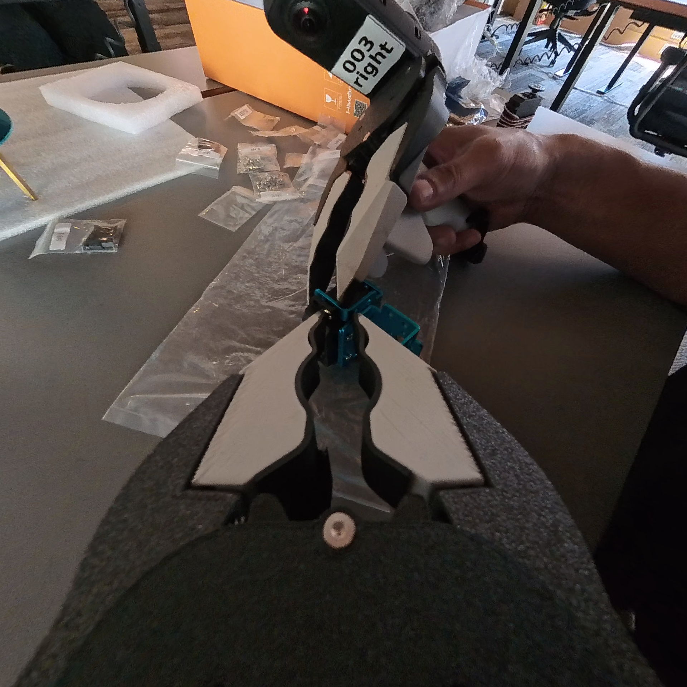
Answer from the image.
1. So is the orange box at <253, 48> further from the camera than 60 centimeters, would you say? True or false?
False.
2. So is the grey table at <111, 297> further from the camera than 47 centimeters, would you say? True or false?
False.
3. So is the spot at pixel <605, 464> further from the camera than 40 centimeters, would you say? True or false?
False.
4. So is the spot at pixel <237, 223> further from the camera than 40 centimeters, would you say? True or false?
False.
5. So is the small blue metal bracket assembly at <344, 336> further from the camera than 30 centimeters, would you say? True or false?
False.
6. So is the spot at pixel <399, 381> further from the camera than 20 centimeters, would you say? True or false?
False.
